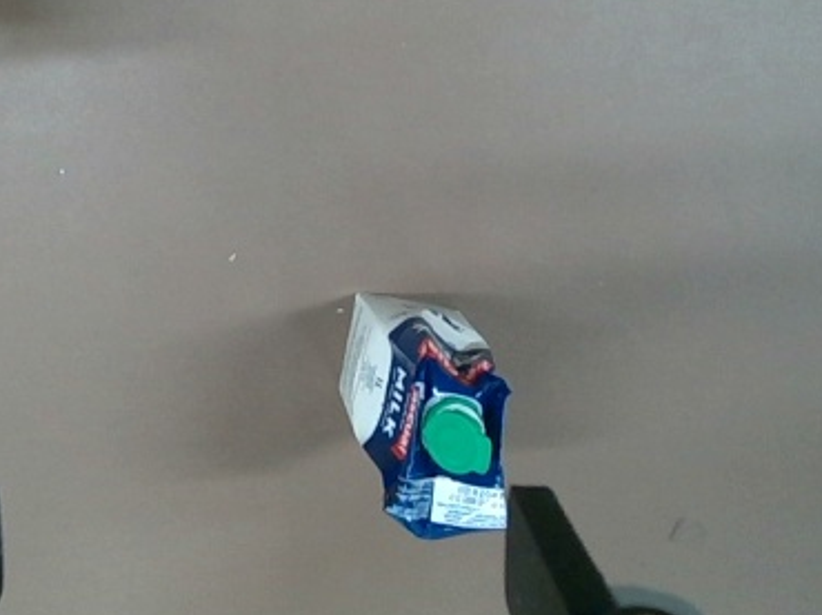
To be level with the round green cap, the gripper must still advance 23.8 centimetres.
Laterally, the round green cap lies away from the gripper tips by 8.1 centimetres to the right.
